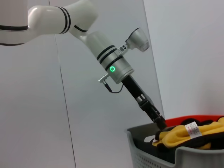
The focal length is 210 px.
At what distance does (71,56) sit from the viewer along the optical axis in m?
0.804

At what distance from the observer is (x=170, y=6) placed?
0.766 meters

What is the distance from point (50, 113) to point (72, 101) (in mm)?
88

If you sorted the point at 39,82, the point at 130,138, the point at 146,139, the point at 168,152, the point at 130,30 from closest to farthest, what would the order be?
1. the point at 168,152
2. the point at 130,138
3. the point at 146,139
4. the point at 39,82
5. the point at 130,30

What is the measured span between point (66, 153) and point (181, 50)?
539 mm

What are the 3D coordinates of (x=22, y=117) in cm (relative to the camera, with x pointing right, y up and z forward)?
(-31.0, -11.1, 72.2)

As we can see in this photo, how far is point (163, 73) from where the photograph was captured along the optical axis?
2.830 ft

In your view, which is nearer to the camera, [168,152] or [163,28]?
[168,152]

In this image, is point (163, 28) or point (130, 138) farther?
point (163, 28)

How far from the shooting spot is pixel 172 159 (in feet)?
1.275

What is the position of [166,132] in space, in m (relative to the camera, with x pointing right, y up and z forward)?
(0.127, -0.118, 0.521)

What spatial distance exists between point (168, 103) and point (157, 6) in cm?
38.8

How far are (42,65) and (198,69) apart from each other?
53.1cm

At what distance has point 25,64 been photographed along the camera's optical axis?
74.7cm

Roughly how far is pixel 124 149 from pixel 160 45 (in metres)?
0.434

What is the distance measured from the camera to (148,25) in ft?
3.003

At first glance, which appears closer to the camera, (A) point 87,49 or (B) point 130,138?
(B) point 130,138

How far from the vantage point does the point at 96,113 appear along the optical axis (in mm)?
810

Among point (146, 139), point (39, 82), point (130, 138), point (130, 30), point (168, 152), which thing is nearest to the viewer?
point (168, 152)

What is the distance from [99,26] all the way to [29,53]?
11.26 inches

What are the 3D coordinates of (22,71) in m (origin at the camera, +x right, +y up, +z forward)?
(-0.318, 0.046, 0.741)

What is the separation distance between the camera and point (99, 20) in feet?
2.807

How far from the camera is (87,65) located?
81.9 cm
